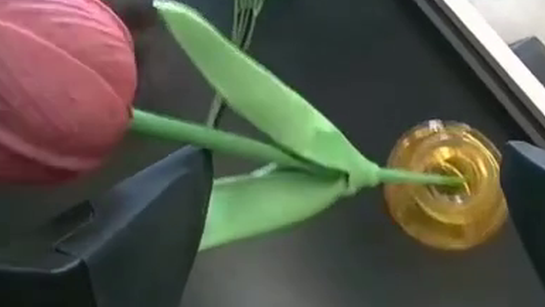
**Question:** What's the remaining forward stroke to the gold vase in centimetres?
**Answer:** Estimated 11.9 centimeters.

**Question:** What is the lateral distance, with direction, from the gripper tips to the gold vase in centimetres?
**Answer:** 6.0 centimeters right, approximately.

**Question:** Under 3.4 centimeters from my fingertips to the tulip at (4, 57)?
**Answer:** no

**Question:** How much higher or lower than the tool line is the gold vase, as seen by the wrist camera in centimetres?
**Answer:** 10.1 centimeters down relative to the gripper axis.

